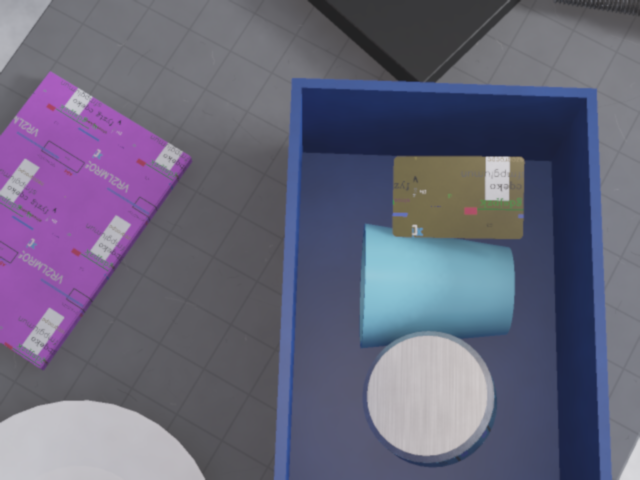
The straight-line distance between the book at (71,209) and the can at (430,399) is 12 in.
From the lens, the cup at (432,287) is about 30 in away.
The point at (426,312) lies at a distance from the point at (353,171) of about 6 in.
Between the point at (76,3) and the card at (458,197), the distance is 14 in.
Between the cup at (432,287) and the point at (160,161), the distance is 9 in.
